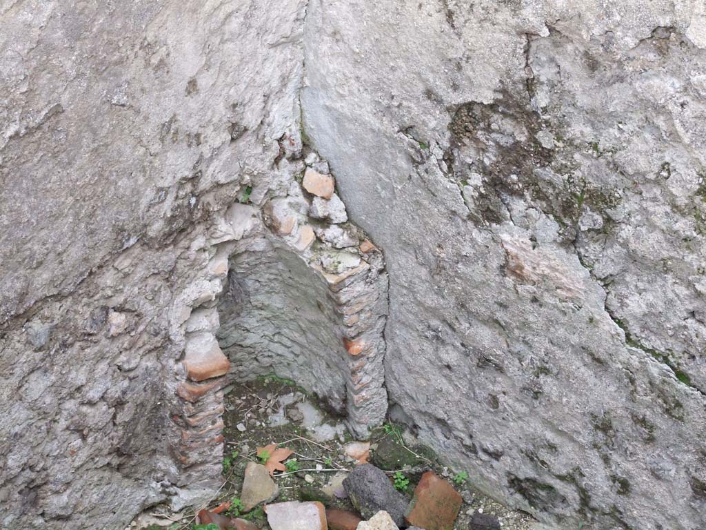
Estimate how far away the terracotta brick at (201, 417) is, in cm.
309.8
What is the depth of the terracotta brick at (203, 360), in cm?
303.1
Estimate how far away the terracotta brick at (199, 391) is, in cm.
302.9
